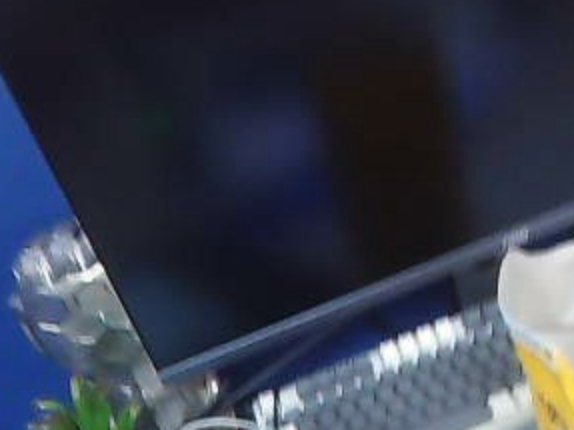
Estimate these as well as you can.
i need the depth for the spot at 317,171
roughly 67.2cm
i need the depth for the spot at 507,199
roughly 71.9cm
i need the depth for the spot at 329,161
roughly 67.1cm
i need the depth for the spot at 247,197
roughly 67.0cm
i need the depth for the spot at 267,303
roughly 71.3cm
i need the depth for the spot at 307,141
roughly 66.0cm
